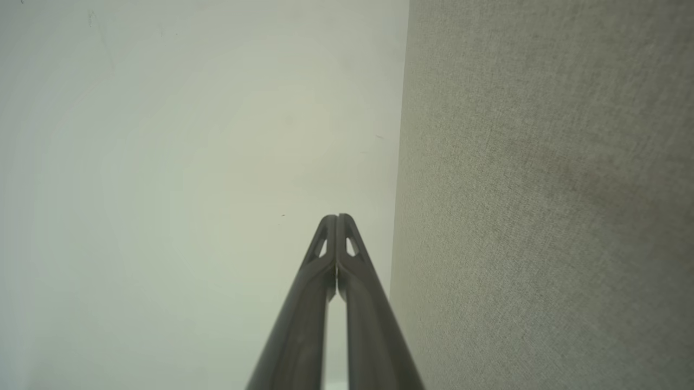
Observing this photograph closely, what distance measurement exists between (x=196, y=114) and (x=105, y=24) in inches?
6.32

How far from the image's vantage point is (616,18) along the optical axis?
0.346 feet

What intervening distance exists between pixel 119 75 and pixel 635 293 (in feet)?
1.853

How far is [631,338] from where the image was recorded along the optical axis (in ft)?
0.362

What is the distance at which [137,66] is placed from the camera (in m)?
0.362

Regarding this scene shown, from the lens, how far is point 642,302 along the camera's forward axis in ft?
0.347

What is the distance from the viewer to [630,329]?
111 millimetres

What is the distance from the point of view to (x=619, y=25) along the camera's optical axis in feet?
0.344

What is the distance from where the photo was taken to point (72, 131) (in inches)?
15.23

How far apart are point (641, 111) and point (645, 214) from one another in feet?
0.137

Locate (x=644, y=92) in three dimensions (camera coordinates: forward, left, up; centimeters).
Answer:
(9.9, -11.8, 4.9)

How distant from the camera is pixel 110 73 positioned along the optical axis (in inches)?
14.12

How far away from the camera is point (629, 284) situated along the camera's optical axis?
11.1 cm

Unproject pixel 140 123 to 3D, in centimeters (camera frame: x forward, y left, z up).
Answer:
(38.2, 30.6, 13.6)

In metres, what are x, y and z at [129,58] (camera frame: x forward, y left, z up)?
(0.358, 0.306, 0.221)
